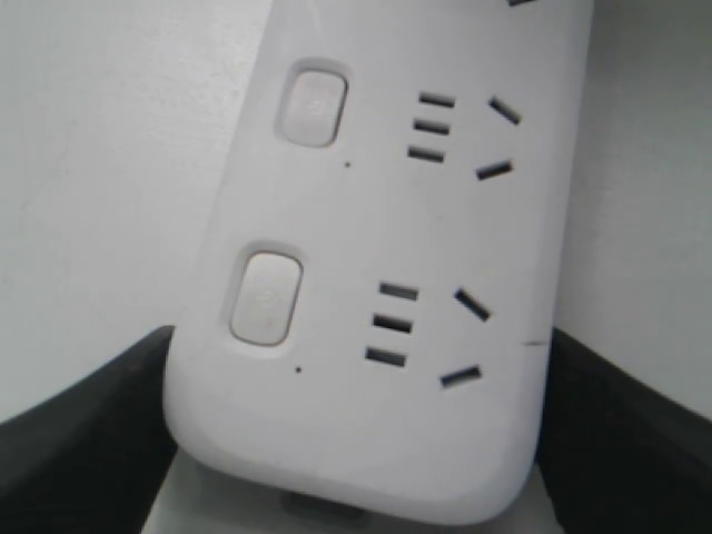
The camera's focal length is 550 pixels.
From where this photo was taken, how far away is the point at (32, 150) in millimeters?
Depth: 144 mm.

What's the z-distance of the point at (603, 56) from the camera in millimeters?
I'd estimate 152 mm.

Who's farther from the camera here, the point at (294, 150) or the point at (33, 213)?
The point at (33, 213) lies farther out.

